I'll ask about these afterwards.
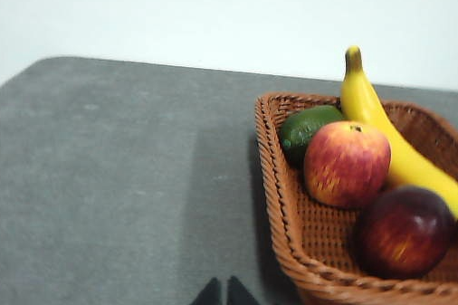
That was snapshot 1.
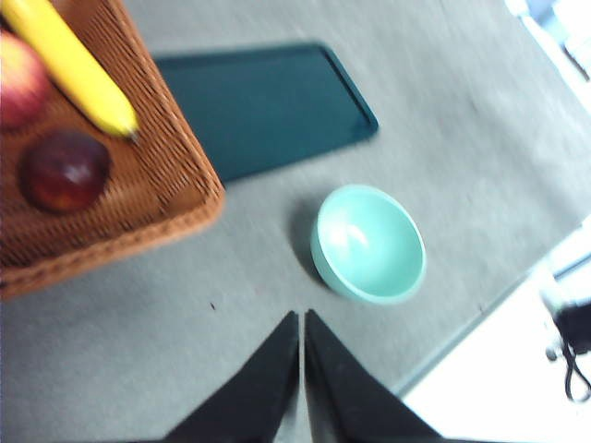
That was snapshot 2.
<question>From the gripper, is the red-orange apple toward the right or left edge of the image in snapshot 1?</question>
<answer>right</answer>
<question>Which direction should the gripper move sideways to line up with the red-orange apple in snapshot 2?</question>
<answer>left</answer>
